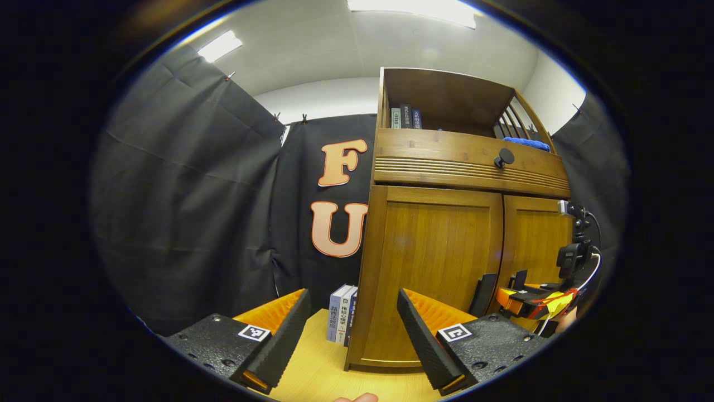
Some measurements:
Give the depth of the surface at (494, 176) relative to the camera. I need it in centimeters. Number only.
28.5
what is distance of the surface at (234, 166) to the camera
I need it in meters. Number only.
0.695
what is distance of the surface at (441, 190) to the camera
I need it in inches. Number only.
12.3
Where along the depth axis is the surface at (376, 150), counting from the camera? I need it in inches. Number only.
14.3
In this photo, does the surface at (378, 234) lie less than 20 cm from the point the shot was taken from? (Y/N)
N
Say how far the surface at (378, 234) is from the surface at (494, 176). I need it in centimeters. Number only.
28.1
